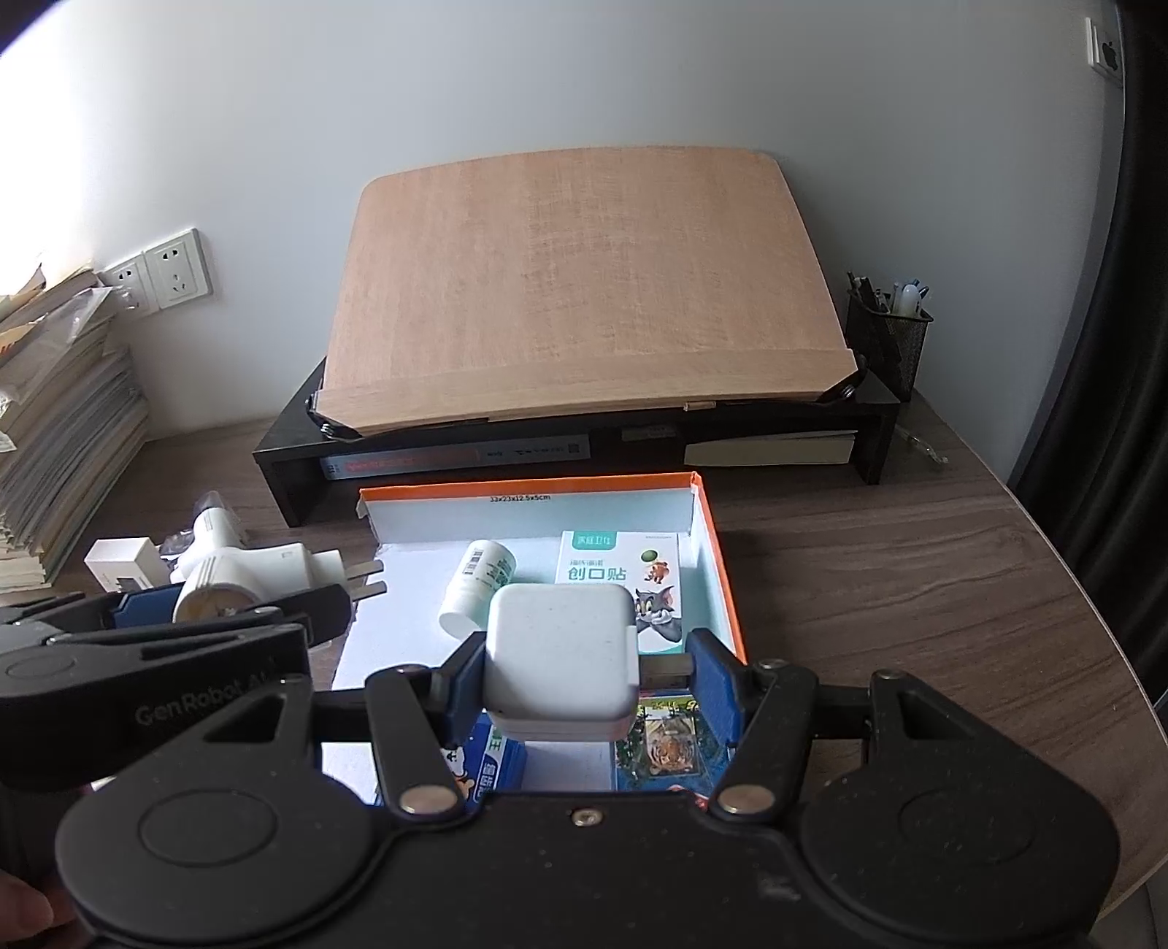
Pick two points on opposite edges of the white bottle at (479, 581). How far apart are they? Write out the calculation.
True size ≈ 6.1 cm
Opposite edges: (451, 636), (500, 543)
Apparent size = √((500 − 451)² + (636 − 543)²) = 105 px
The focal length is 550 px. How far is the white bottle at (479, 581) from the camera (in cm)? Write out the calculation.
Distance from the camera = focal length × true size ÷ apparent size = 550 × 6.1 ÷ 105 = 32.0 cm
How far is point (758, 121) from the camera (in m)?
0.393
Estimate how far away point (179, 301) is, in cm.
45.9
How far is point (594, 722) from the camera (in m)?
0.116
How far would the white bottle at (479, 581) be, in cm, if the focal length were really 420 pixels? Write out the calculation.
Distance from the camera = focal length × true size ÷ apparent size = 420 × 6.1 ÷ 105 = 24.4 cm
